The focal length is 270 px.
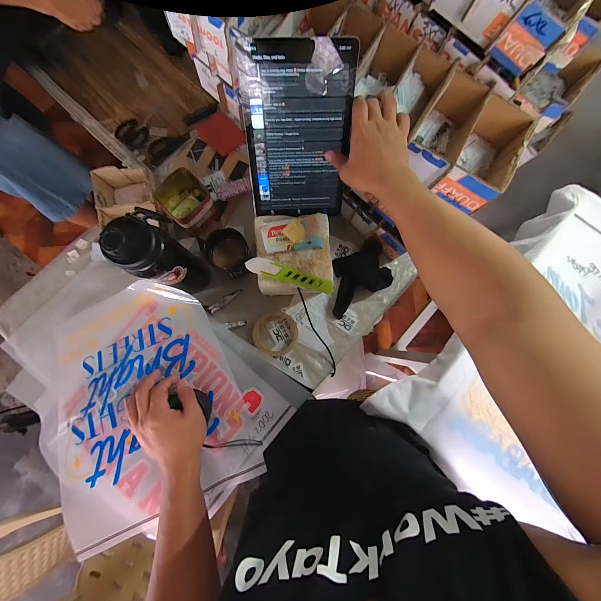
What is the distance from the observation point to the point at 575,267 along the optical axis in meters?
0.497

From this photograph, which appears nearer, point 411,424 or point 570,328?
point 570,328

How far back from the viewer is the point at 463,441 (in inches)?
17.74

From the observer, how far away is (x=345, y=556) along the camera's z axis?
0.214 metres

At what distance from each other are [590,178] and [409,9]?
0.694m

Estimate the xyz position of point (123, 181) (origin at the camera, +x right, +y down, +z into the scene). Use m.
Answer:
(-0.381, -0.256, 0.579)

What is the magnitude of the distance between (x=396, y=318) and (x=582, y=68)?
954mm

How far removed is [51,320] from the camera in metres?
0.544

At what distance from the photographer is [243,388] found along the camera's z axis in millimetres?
462

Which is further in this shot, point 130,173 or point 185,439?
point 130,173

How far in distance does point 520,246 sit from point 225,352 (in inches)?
24.30

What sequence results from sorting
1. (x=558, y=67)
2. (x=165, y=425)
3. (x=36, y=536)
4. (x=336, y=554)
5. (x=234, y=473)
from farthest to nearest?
(x=36, y=536) → (x=558, y=67) → (x=234, y=473) → (x=165, y=425) → (x=336, y=554)

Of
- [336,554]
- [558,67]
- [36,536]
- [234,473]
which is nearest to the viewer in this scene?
[336,554]

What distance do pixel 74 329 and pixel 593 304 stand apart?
38.66 inches

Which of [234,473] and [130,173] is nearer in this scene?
[234,473]

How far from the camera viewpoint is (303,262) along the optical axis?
49.3 centimetres

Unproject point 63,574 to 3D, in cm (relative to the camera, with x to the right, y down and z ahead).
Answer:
(-100.6, 116.1, 114.1)

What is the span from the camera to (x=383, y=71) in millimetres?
481

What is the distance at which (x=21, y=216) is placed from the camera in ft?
4.271

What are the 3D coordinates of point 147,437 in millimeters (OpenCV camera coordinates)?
(-213, 191, 376)

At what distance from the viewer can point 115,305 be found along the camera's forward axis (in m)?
0.528

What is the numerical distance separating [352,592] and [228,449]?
295 millimetres

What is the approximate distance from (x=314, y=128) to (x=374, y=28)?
0.186 m
